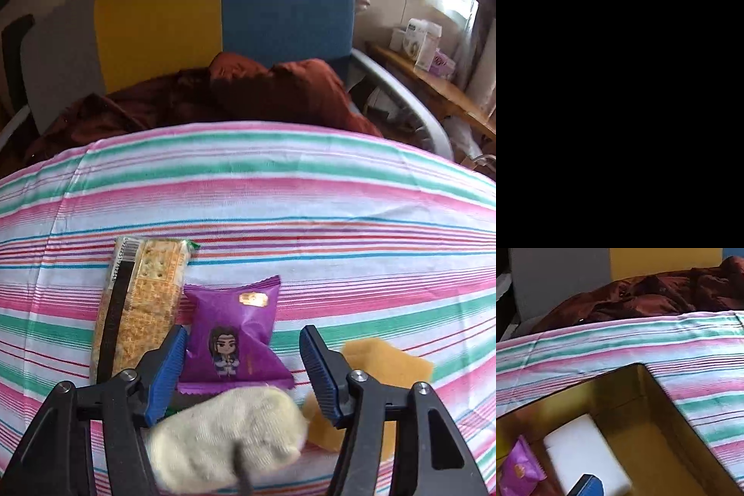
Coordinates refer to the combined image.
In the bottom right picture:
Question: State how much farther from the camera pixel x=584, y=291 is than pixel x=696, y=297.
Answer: 21.3 cm

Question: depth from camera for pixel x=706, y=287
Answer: 72.5 cm

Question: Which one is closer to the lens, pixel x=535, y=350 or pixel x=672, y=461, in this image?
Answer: pixel x=672, y=461

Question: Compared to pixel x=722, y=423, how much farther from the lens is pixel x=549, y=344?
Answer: 18.0 cm

